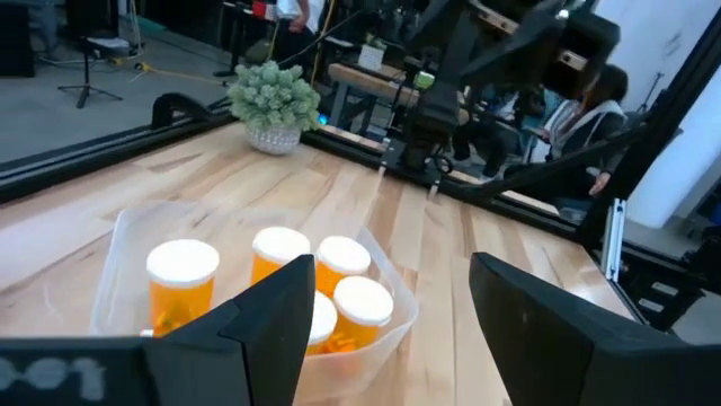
- Left/right offset of the white cap near column 362, row 297 with respect to the end effector?
- 1.1 centimeters to the left.
- Along the direction of approach, how far does the white cap near column 362, row 297 lie ahead of the tips?
a: 13.3 centimeters b: 24.2 centimeters
- a
- I want to point straight at the white cap near column 362, row 297. In my camera view, up or down?
a: up b: down
- b
